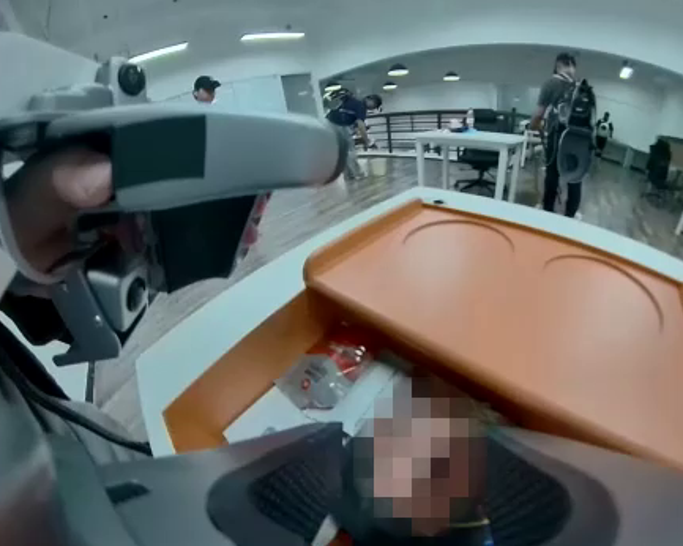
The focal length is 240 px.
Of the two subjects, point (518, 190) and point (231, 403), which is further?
point (518, 190)

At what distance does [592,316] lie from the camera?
0.075 meters

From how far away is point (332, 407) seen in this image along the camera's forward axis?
0.135 meters

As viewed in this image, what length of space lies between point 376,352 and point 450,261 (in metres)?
0.079

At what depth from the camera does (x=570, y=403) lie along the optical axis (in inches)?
2.04

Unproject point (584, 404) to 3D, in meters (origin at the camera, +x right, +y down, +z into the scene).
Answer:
(0.086, 0.047, 0.049)

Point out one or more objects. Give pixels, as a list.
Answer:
- red-and-clear packet (324, 373)

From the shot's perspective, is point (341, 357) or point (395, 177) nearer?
point (341, 357)

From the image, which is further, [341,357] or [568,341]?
[341,357]

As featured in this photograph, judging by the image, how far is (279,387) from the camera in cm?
16.1

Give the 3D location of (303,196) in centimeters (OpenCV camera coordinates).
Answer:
(-58.0, -112.8, 360.9)

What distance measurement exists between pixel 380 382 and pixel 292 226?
8.703ft

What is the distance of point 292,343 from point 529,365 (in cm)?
15.2

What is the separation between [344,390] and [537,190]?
350.0 centimetres

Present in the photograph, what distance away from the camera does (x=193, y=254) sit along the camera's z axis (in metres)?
0.121

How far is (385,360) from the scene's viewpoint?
14.4cm

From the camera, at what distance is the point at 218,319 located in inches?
10.86

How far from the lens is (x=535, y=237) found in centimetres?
14.0
